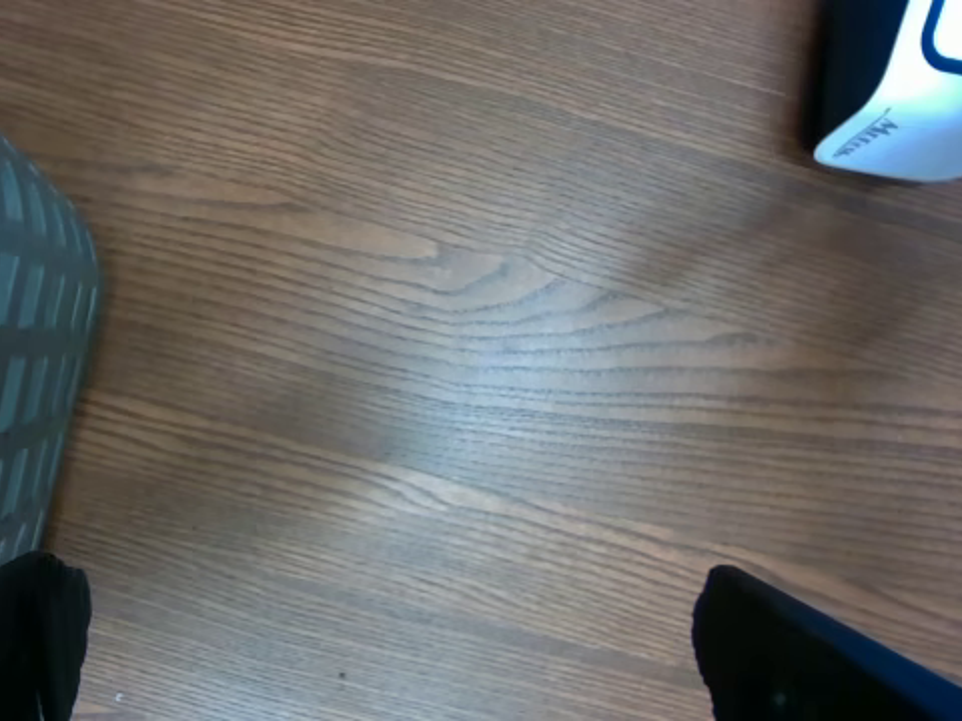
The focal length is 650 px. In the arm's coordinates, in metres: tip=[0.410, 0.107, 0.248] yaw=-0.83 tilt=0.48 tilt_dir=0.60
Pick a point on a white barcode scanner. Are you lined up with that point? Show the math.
White barcode scanner: at (916, 111)
Going straight down, the gripper lands at: (349, 434)
Error right in the image ≈ 0.268 m
Error up in the image ≈ 0.160 m
Image right, in the arm's axes = (cos(yaw), sin(yaw)) = (cos(-0.83), sin(-0.83)) = (0.675, -0.738)
Image up, in the arm's axes = (-sin(yaw), cos(yaw)) = (0.738, 0.675)
Move = error right × image right + error up × image up = 0.268 × (0.675, -0.738) + 0.160 × (0.738, 0.675) = (0.299, -0.090) m
Target = tip + move = (0.410, 0.107) + (0.299, -0.090) = (0.709, 0.017) m
Distance to move = √(0.299² + (-0.090)²) = 0.312 m
Lined up (within 0.02 m)? 0.312 ≥ 0.02, so no
